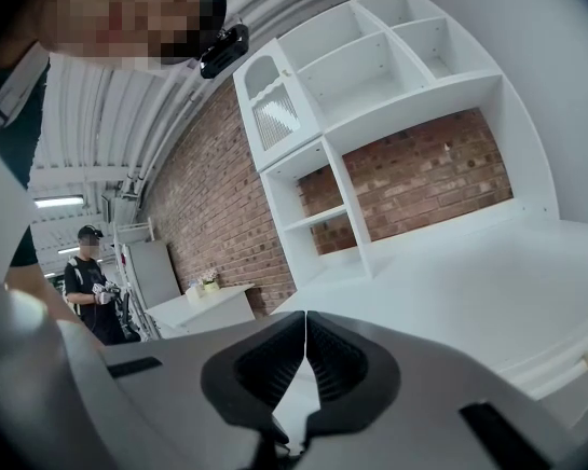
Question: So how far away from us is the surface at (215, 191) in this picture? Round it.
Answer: ~1.3 meters

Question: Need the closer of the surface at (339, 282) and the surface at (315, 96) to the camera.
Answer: the surface at (339, 282)

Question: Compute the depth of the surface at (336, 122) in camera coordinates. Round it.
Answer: ~0.7 meters

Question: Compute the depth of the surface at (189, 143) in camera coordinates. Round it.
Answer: ~1.4 meters

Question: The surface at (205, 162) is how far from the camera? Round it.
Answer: ~1.3 meters

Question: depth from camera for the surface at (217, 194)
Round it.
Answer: ~1.3 meters

